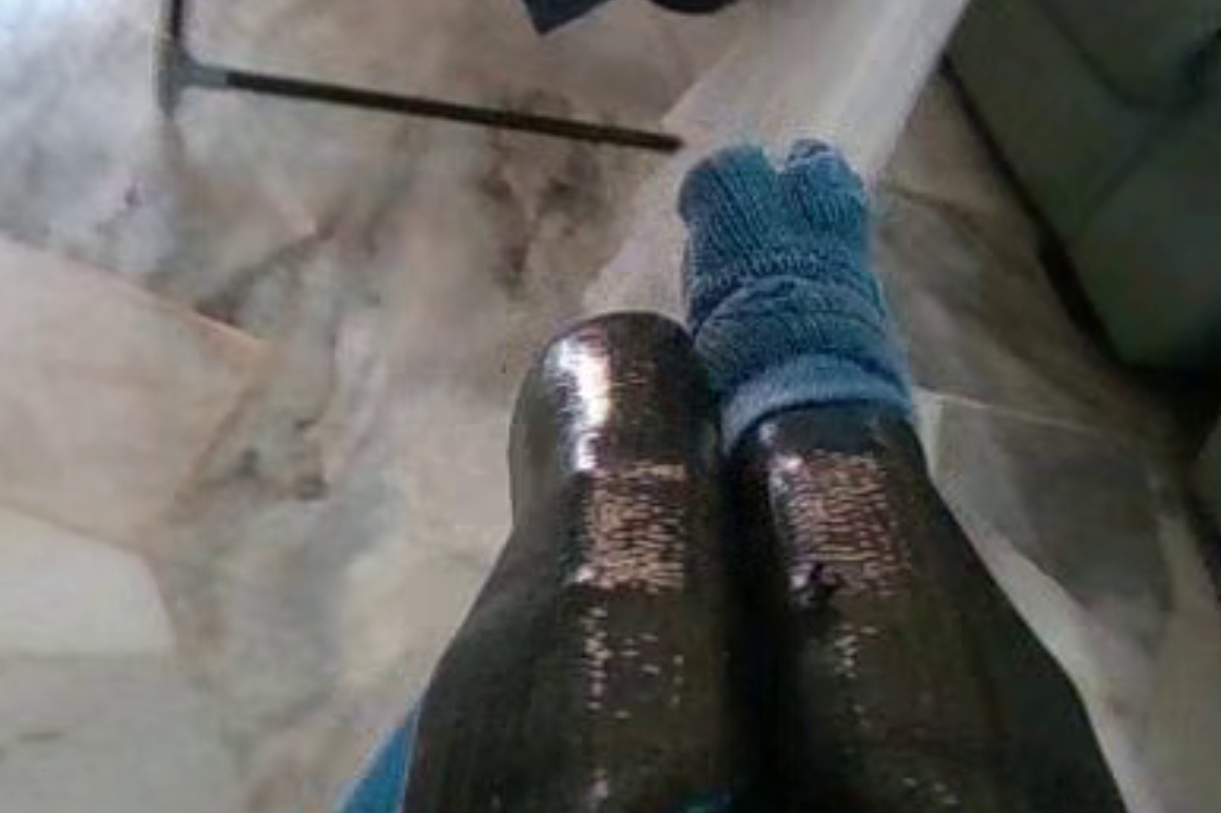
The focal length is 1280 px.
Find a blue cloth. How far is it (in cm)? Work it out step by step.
Position in the image: (786, 308)
Opposite edges: (687, 309), (872, 268)
Size in the image = √((872 - 687)² + (309 - 268)²) = 189 px
Physical size ≈ 1.4 cm
Distance from the camera = focal length · physical size / size in the image = 1280 · 1.4 / 189 = 9.5 cm
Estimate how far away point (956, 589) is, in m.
0.06
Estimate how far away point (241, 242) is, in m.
1.03
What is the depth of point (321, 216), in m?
1.07
